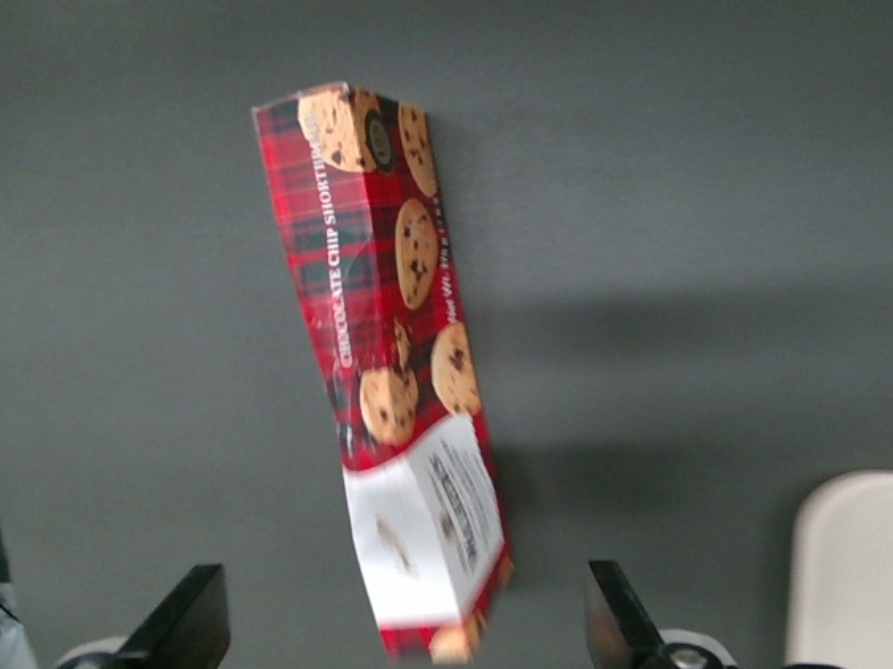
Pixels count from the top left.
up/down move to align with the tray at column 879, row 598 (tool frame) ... down 9 cm
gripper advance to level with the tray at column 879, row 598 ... 14 cm
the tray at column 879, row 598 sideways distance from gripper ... right 24 cm
